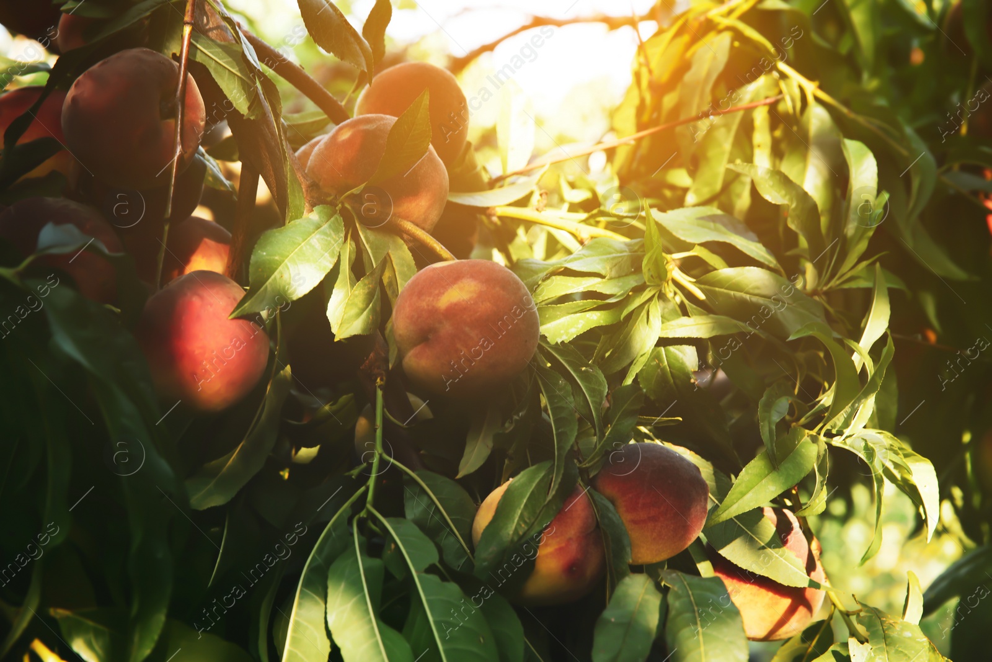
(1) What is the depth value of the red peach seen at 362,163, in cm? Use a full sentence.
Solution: From the viewpoint of this photo, the red peach seen at 362,163 is 40 cm away.
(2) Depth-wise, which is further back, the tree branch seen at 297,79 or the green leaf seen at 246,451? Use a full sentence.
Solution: Ranking the tree branch seen at 297,79 and the green leaf seen at 246,451 by depth, the farther comes out as the tree branch.
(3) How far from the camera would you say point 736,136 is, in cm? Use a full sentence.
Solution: The range from the camera to point 736,136 is 59 cm.
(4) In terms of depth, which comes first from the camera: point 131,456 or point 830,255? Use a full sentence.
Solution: Of point 131,456 and point 830,255, nearest the camera position is point 131,456.
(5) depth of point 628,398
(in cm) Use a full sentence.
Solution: The range from the camera to point 628,398 is 38 cm.
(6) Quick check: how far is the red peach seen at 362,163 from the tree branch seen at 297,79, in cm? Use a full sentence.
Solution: The vector from the red peach seen at 362,163 to the tree branch seen at 297,79 has a length of 9 cm.
